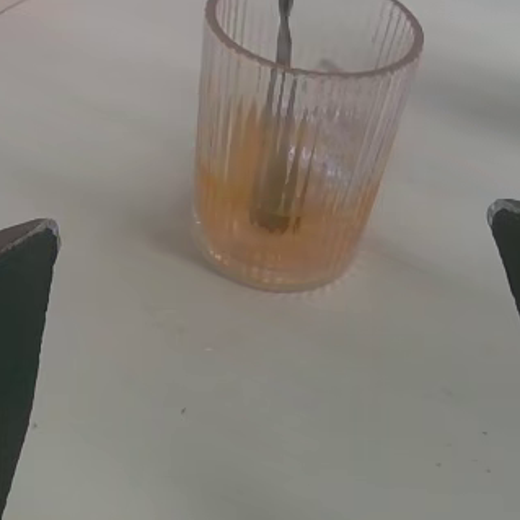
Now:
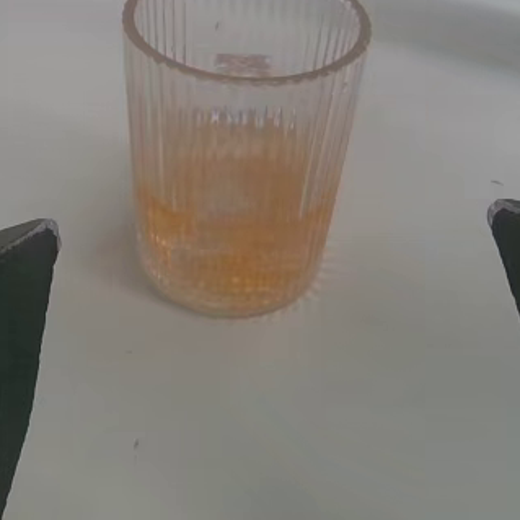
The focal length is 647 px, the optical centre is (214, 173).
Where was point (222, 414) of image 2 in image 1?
[257, 377]
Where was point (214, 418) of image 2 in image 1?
[250, 379]
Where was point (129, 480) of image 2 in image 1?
[170, 423]
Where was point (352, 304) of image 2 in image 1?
[386, 294]
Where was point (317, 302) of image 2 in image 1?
[352, 289]
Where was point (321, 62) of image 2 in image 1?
[376, 67]
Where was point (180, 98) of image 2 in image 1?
[247, 84]
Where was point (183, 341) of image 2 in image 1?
[226, 311]
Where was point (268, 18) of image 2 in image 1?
[329, 24]
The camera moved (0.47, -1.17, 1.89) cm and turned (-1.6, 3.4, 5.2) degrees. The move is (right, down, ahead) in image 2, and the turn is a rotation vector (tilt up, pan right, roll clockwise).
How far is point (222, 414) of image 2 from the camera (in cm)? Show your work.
In image 1: (257, 377)
Lens distortion: small
Without the rotation = (257, 377) rotated by (1.6, -3.4, -5.2) degrees = (236, 354)
Shift in y = 354 - 414 = -60 px
Pixels from centre = 354 - 173 = 181 px
Depth = (focal length × move down - pixels from centre × move ahead) / shift = (647 × (-1.17) - 181 × 1.89) / (-60) = (-756.99 - 342.09) / (-60) = -1099.08 / (-60) = 18.3 cm
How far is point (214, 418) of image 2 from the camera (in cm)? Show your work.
In image 1: (250, 379)
Lens distortion: small
Without the rotation = (250, 379) rotated by (1.6, -3.4, -5.2) degrees = (229, 357)
Shift in y = 357 - 418 = -61 px
Pixels from centre = 357 - 173 = 184 px
Depth = (focal length × move down - pixels from centre × move ahead) / shift = (647 × (-1.17) - 184 × 1.89) / (-61) = (-756.99 - 347.76) / (-61) = -1104.75 / (-61) = 18.1 cm
